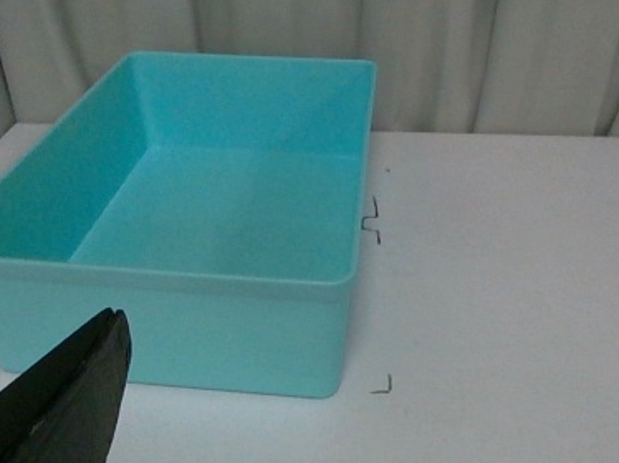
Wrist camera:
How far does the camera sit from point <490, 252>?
53.6 cm
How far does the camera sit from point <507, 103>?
62.3 cm
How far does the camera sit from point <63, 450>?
8.3 cm
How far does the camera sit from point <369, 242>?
54.5 cm
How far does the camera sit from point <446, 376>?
43.1 cm
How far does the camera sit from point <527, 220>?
57.4 cm
